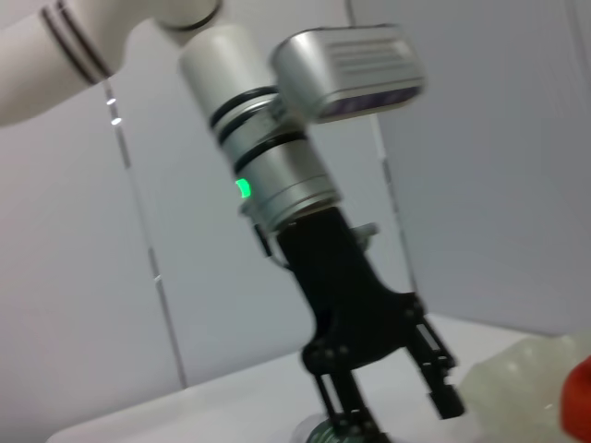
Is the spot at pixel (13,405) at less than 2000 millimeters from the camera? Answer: yes
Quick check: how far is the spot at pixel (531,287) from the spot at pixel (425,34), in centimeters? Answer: about 36.8 centimeters
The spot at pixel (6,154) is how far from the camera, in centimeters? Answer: about 76.7 centimeters
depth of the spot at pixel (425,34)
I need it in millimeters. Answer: about 776 millimeters
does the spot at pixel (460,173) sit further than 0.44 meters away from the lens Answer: yes
